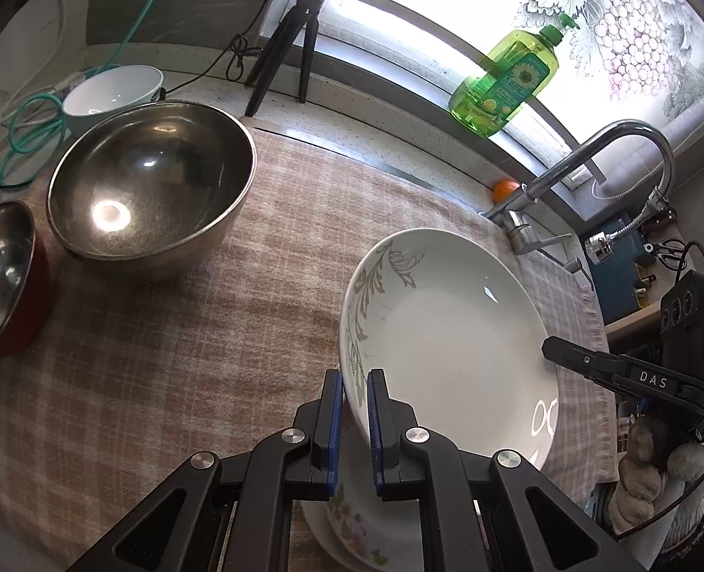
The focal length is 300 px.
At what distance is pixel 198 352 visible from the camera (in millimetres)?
178

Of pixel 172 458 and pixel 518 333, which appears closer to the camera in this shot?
pixel 172 458

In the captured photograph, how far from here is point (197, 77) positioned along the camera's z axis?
30.5 centimetres

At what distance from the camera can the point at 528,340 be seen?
198 millimetres

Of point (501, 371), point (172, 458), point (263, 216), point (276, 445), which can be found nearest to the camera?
point (276, 445)

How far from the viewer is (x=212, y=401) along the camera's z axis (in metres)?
0.169

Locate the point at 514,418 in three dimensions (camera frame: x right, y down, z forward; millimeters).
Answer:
(115, 92, 171)

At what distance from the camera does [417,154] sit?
1.517ft

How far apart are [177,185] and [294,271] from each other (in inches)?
4.52

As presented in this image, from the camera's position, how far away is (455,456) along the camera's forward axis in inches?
2.57

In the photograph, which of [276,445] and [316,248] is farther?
[316,248]

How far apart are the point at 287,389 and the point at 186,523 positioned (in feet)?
0.508

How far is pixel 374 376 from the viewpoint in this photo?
11.2 cm

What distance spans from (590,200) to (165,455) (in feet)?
2.973

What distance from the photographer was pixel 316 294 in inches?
9.03

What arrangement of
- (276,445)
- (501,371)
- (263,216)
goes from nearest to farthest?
1. (276,445)
2. (501,371)
3. (263,216)

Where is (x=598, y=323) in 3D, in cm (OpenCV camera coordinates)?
(53.5, 7.4, 47.7)

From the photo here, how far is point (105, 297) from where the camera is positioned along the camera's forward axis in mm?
158

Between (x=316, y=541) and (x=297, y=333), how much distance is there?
159mm

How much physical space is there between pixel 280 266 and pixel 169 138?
0.140 metres

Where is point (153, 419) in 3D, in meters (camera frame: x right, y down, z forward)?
(-0.129, 0.084, 0.146)

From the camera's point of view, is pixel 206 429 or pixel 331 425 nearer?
pixel 331 425

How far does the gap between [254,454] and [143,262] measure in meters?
0.111
